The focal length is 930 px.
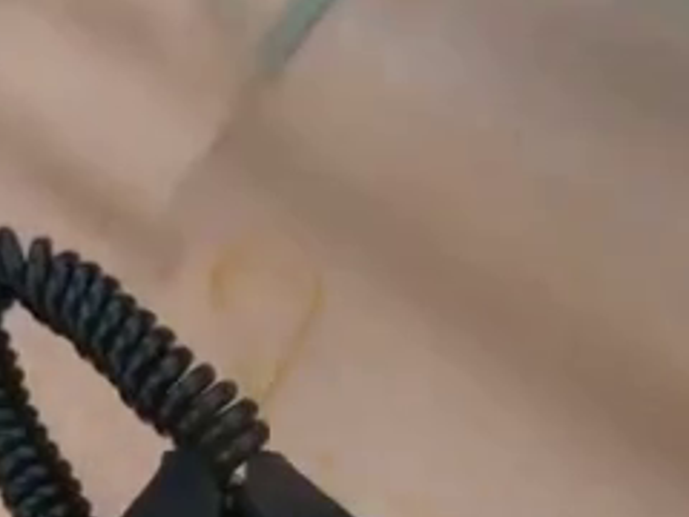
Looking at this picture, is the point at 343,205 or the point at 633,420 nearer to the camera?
the point at 633,420

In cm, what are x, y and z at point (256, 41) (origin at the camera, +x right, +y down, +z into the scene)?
(-3.6, -8.5, 37.1)

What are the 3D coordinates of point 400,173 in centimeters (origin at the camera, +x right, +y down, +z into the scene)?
(1.7, -2.9, 33.4)

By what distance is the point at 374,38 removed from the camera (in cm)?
35.8

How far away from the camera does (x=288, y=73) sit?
362mm

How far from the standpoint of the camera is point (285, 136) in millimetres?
351

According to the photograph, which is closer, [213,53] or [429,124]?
[429,124]

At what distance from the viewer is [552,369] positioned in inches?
11.61

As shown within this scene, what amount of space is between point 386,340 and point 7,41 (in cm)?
22.9

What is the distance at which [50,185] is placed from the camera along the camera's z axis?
36.9cm

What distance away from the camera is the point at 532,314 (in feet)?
0.995

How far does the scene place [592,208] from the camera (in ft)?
1.027

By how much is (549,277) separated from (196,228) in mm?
124

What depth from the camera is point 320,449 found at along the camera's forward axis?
0.984 feet

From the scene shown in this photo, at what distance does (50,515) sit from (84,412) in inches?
8.74

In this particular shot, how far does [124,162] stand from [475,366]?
0.522ft

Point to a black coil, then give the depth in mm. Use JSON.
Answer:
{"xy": [133, 348], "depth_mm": 111}

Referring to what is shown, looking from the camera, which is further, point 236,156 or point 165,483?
point 236,156
